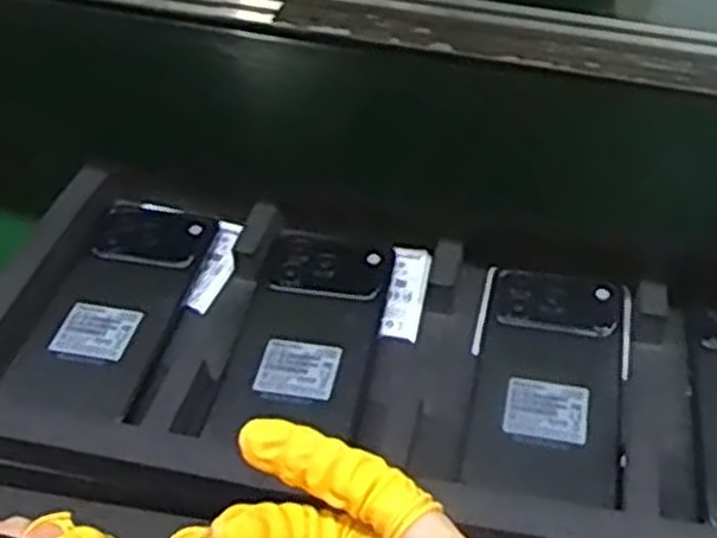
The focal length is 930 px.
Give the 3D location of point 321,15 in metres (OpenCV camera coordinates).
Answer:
(-0.035, -0.242, 0.895)

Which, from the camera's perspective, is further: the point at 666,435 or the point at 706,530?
the point at 666,435

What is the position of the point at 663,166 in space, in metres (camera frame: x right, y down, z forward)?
(0.285, -0.096, 0.864)

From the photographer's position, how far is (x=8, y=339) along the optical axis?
1.642 ft

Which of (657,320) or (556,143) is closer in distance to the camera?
(657,320)

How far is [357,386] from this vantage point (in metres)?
0.487

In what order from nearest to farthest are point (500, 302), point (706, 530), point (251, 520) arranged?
point (251, 520) < point (706, 530) < point (500, 302)

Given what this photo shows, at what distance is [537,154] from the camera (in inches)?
34.38

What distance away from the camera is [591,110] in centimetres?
85.5

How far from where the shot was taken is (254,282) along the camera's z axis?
21.46 inches

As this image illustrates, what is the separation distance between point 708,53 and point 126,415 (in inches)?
24.54

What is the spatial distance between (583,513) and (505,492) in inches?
1.42

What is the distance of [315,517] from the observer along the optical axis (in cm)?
27.9

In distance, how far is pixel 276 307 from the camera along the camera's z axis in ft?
1.720

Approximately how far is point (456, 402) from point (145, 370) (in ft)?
0.539

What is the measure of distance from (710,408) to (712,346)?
43 mm

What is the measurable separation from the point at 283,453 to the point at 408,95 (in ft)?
2.066

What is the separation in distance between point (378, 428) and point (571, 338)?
122mm

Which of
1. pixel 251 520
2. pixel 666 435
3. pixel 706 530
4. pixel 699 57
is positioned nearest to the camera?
pixel 251 520

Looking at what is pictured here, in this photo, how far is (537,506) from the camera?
16.56 inches

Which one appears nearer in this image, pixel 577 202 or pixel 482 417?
pixel 482 417

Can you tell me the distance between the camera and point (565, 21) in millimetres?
883

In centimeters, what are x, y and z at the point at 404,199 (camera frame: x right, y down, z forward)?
(4.4, -6.6, 88.6)
